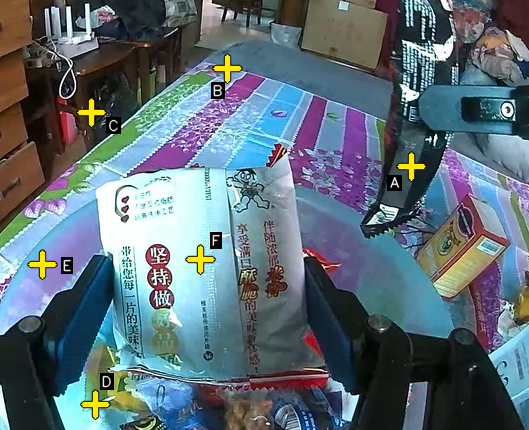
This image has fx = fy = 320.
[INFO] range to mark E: 0.186 meters
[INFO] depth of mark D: 0.203 meters
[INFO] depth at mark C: 1.108 meters
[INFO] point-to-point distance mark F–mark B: 0.892 meters
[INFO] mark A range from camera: 0.133 meters
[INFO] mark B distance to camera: 0.866 meters
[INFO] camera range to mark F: 0.103 meters
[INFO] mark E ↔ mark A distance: 0.241 meters
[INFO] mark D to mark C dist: 1.224 meters
